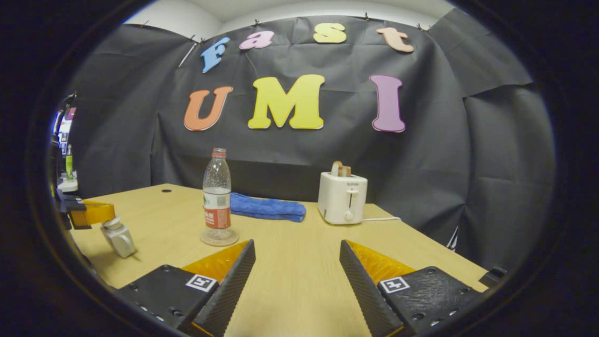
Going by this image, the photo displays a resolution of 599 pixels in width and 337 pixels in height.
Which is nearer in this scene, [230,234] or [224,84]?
[230,234]

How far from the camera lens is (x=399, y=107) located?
2.131 ft

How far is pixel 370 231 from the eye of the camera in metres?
0.439

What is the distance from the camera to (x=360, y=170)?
2.333 ft

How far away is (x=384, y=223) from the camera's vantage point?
0.504 meters

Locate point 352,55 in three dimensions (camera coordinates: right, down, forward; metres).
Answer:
(0.267, -0.655, 0.687)

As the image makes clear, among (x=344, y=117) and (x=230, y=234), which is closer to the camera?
(x=230, y=234)

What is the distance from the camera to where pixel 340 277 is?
228 millimetres

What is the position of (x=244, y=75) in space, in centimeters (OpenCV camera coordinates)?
(-29.0, -57.9, 78.8)

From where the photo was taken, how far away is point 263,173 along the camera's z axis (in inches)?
30.60

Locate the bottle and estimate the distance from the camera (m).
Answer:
(216,196), 0.308 m

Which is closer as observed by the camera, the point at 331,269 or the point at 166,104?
the point at 331,269

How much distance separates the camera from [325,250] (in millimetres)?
326

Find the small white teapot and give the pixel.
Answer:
(121,240)

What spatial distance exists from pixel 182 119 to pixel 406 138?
1185mm

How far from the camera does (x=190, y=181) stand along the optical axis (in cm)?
83.9

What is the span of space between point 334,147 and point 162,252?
711 mm

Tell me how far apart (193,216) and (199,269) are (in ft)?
1.497

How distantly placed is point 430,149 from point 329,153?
1.555 ft
